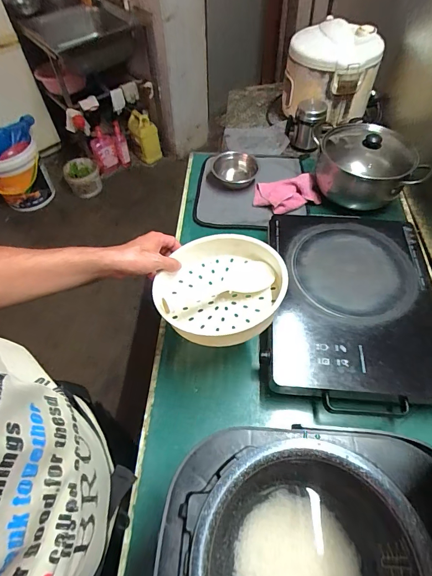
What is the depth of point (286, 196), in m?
0.863
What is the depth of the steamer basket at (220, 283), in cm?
58.1
